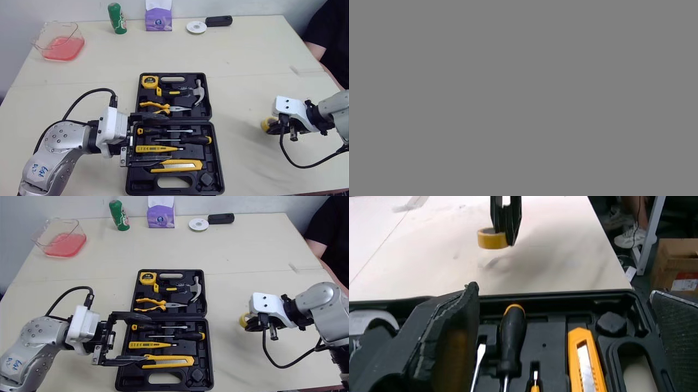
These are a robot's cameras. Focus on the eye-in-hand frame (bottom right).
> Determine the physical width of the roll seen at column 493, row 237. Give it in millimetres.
I'd estimate 36 millimetres.
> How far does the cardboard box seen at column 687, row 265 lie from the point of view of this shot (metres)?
It's 1.184 metres away.
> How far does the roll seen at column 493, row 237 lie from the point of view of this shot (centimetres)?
Maybe 31.3 centimetres.
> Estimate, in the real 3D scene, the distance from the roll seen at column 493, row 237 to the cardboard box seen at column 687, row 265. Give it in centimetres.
Close to 113.9 centimetres.
